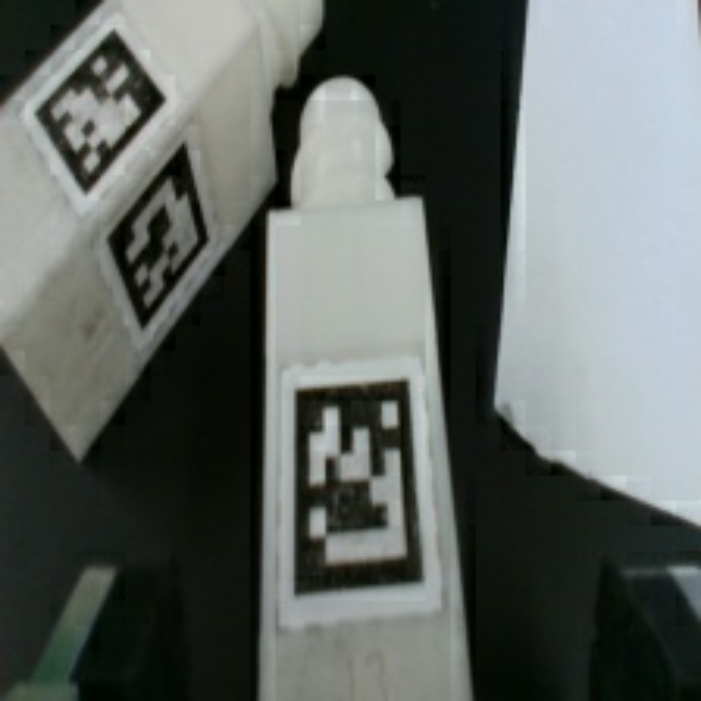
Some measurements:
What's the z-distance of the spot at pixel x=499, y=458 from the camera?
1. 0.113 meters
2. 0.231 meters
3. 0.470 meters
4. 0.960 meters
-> 1
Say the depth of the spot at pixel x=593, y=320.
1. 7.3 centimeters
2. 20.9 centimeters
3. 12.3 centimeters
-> 3
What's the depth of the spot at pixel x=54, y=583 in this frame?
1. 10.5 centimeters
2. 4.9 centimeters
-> 1
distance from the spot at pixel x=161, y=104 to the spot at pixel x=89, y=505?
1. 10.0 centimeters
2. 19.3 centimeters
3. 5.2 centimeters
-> 3
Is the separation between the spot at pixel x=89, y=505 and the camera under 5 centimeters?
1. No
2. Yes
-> 1
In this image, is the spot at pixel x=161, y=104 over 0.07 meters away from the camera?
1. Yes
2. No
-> 1
